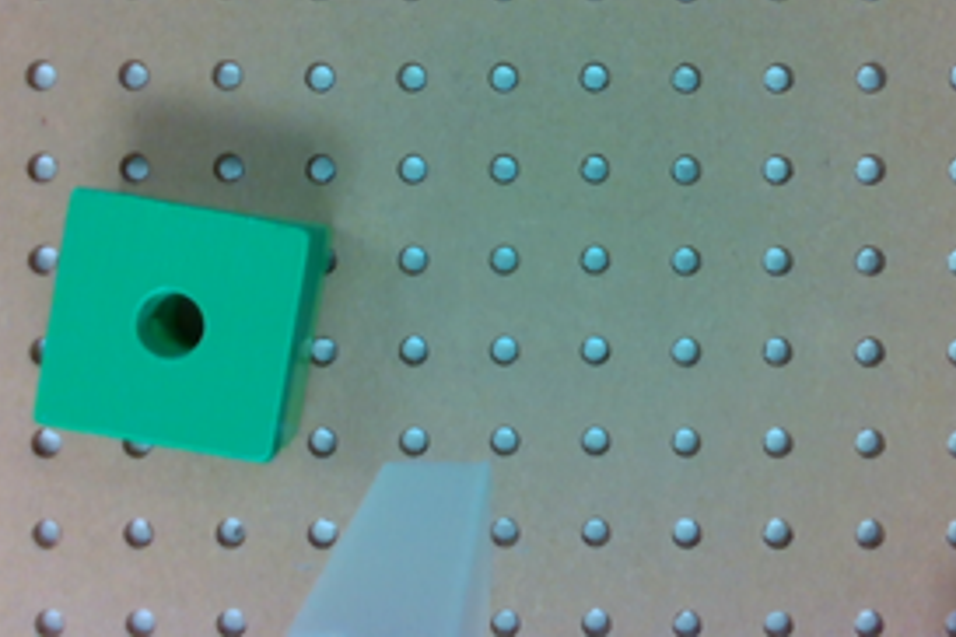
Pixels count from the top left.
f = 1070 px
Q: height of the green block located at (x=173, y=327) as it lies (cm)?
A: 3.2cm.
